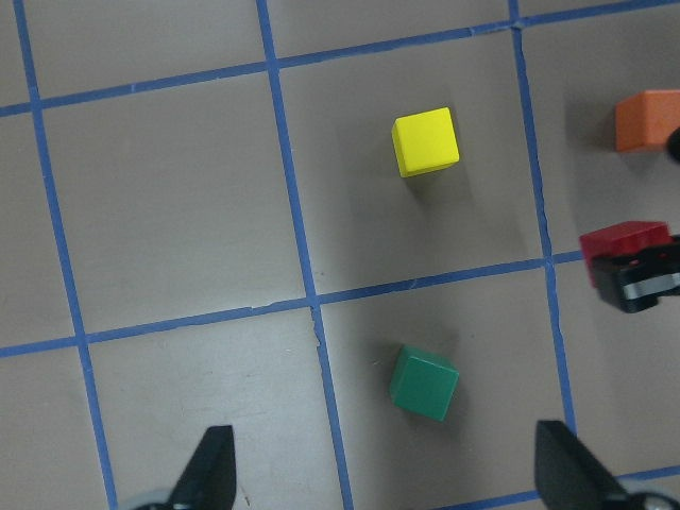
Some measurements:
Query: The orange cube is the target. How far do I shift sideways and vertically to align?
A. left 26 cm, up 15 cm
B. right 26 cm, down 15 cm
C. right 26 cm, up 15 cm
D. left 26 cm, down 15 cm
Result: C. right 26 cm, up 15 cm
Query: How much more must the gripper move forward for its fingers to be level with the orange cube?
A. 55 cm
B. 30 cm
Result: B. 30 cm
